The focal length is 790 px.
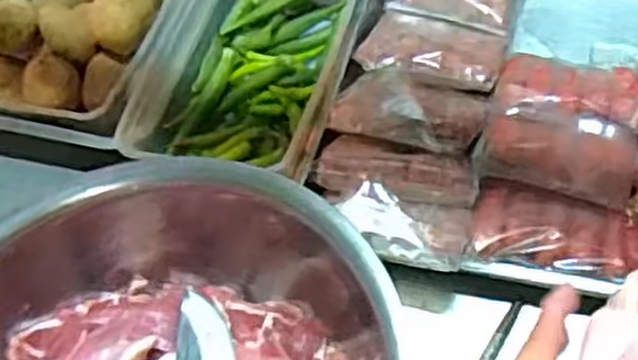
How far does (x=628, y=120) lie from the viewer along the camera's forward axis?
64.2 centimetres

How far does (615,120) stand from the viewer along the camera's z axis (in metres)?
0.647

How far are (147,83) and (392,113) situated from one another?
0.223 metres

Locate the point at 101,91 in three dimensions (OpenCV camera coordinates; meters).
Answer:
(-0.193, -0.084, 0.774)

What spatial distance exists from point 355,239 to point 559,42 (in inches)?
12.54

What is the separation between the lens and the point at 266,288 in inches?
27.66

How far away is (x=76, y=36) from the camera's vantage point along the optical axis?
77.7 centimetres

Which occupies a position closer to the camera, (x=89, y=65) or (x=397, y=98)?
(x=397, y=98)

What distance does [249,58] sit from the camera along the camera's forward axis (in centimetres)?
77.2

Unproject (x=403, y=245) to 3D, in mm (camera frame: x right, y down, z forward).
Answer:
(66, 49, 610)

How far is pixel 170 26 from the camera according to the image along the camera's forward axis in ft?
2.511

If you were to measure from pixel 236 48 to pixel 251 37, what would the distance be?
18mm

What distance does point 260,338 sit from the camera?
2.002 ft

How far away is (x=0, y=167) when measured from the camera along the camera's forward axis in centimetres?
81.5

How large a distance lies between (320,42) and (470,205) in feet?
0.794

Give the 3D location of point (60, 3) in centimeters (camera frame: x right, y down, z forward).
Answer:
(-24.0, -17.2, 80.7)

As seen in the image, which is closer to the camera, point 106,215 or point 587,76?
point 587,76

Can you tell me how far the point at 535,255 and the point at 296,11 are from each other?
1.156 feet

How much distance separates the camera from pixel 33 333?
695 mm

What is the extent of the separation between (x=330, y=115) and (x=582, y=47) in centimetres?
25.6

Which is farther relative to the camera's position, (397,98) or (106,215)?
(106,215)
